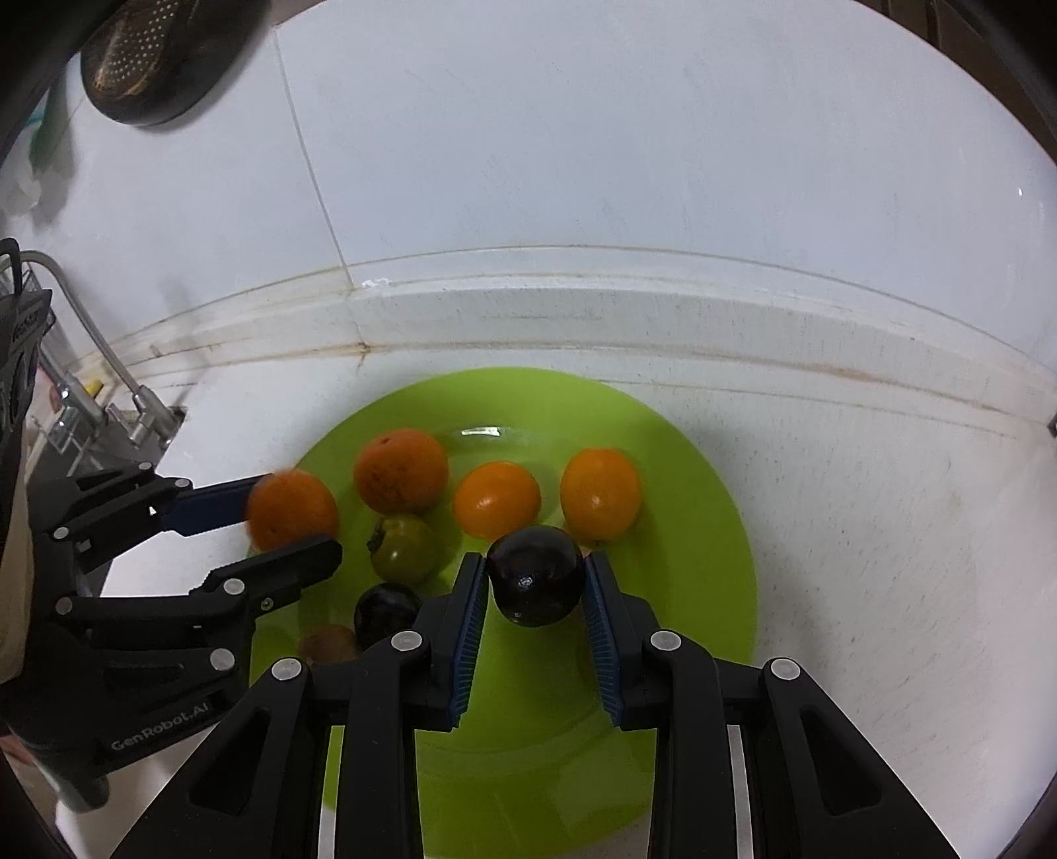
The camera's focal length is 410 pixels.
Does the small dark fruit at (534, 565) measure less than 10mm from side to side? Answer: No
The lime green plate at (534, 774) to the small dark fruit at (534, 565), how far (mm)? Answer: 76mm
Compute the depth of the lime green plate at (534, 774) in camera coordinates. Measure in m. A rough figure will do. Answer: Its depth is about 0.10m.
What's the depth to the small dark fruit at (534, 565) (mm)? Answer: Estimated at 106mm.
